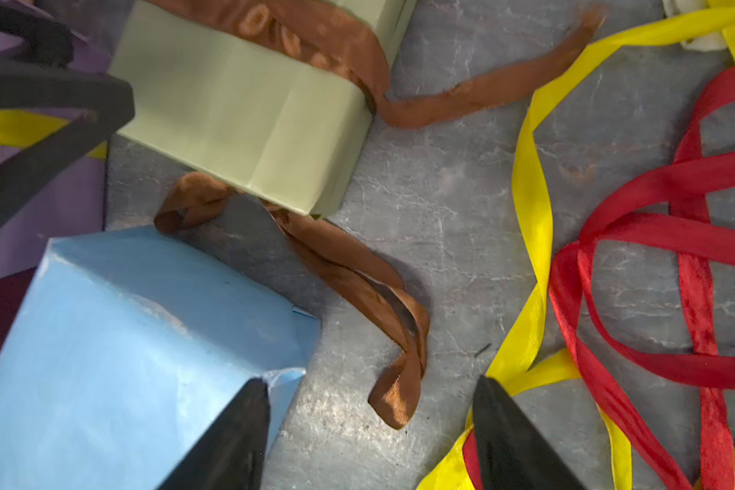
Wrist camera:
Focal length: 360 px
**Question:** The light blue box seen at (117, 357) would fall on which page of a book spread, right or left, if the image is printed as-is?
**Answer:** left

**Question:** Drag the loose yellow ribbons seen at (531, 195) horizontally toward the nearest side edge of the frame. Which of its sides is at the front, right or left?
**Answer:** right

